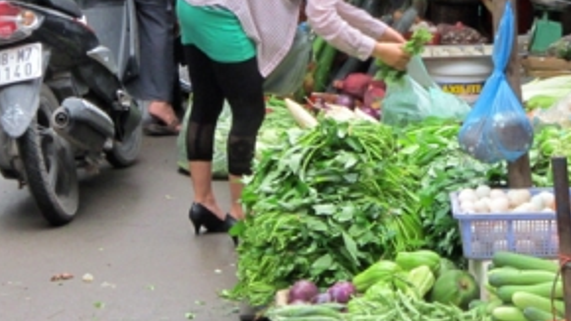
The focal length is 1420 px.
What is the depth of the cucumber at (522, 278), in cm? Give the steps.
Opposite edges: (487, 277), (557, 277)
Physical span ≈ 22.7 cm
Span in the image = 557 - 487 = 70 px
Depth = focal length × physical span / span in the image = 1420 × 22.7 / 70 = 460.5 cm
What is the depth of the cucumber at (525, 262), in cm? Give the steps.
Opposite edges: (492, 257), (558, 265)
Physical span ≈ 22.1 cm
Span in the image = √((558 - 492)² + (265 - 257)²) = 66 px
Depth = focal length × physical span / span in the image = 1420 × 22.1 / 66 = 475.5 cm
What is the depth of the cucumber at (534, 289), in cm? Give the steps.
Opposite edges: (496, 293), (562, 289)
Physical span ≈ 21.1 cm
Span in the image = √((562 - 496)² + (293 - 289)²) = 66 px
Depth = focal length × physical span / span in the image = 1420 × 21.1 / 66 = 454.0 cm
